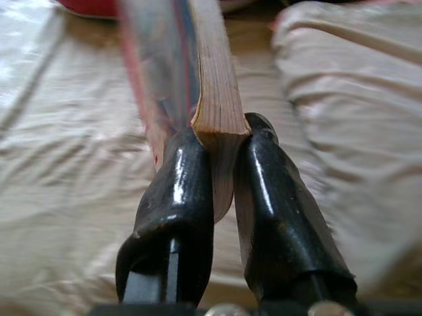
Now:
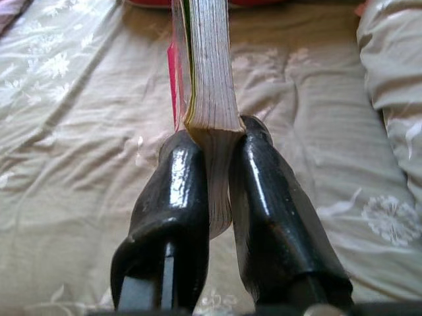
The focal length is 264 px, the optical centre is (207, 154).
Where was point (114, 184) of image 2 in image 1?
[81, 177]
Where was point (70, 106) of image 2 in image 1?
[21, 111]
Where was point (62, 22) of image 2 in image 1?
out of view
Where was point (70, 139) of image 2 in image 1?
[28, 141]
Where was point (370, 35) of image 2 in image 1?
[280, 45]
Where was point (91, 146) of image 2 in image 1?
[53, 145]
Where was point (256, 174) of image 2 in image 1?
moved
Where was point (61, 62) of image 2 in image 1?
[1, 69]
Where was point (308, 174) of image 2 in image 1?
hidden
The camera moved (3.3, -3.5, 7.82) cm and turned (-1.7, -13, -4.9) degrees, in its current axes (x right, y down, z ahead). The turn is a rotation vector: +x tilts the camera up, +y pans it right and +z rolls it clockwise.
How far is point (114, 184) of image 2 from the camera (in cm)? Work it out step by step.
Same point in image 1: (81, 177)
Lens distortion: small
With the camera's turn undone = (81, 177) rotated by (1.7, 13, 4.9) degrees = (147, 160)
Disparity in x = 147 - 114 = 33 px
Pixels from centre = 147 - 207 = -60 px
Depth = (focal length * move right - pixels from centre * move ahead) / disparity = (264 * 3.3 - (-60) * 7.82) / 33 = (871.2 - (-469.2)) / 33 = 1340.4 / 33 = 40.6 cm
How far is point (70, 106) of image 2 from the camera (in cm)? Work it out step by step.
Same point in image 1: (21, 111)
Lens distortion: small
With the camera's turn undone = (21, 111) rotated by (1.7, 13, 4.9) degrees = (103, 97)
Disparity in x = 103 - 70 = 33 px
Pixels from centre = 103 - 207 = -104 px
Depth = (focal length * move right - pixels from centre * move ahead) / disparity = (264 * 3.3 - (-104) * 7.82) / 33 = (871.2 - (-813.28)) / 33 = 1684.48 / 33 = 51.0 cm
